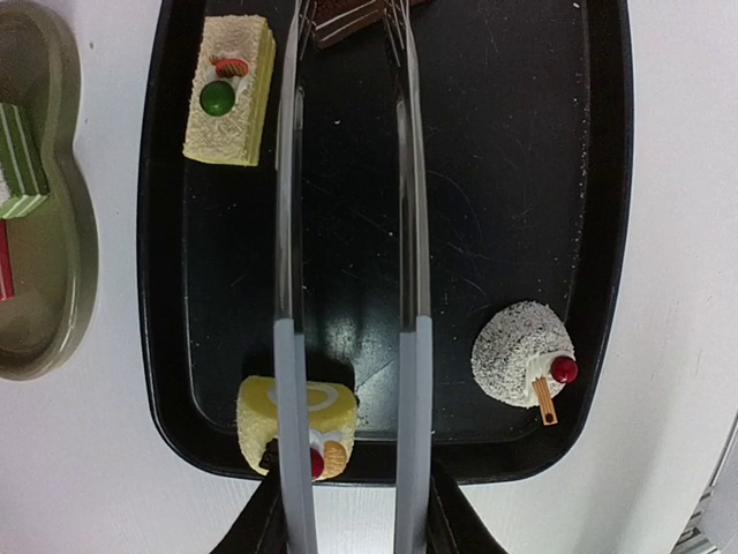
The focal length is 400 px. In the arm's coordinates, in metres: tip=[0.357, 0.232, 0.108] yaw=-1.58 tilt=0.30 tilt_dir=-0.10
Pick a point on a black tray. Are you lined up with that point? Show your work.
Black tray: pixel (526, 85)
Spot straight below the gripper: (351, 344)
Error right in the image ≈ 0.094 m
Error up in the image ≈ 0.136 m
Image right, in the arm's axes = (cos(yaw), sin(yaw)) = (cos(-1.58), sin(-1.58)) = (-0.009, -1.000)
Image up, in the arm's axes = (-sin(yaw), cos(yaw)) = (1.000, -0.009)
Move = error right × image right + error up × image up = 0.094 × (-0.009, -1.000) + 0.136 × (1.000, -0.009) = (0.135, -0.095) m
Target = tip + move = (0.357, 0.232) + (0.135, -0.095) = (0.492, 0.137) m
Distance to move = √(0.135² + (-0.095)²) = 0.165 m
Lined up (within 0.02 m)? 0.165 ≥ 0.02, so no
